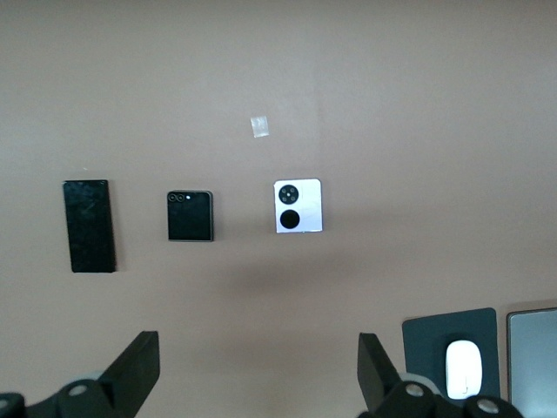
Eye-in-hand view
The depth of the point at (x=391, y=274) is 567 mm.
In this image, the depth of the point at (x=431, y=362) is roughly 588 mm.
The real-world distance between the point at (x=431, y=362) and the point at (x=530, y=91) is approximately 471 mm.
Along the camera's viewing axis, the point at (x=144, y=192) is 553 mm out.
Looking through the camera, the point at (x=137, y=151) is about 542 mm away.
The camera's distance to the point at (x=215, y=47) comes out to 513 mm.
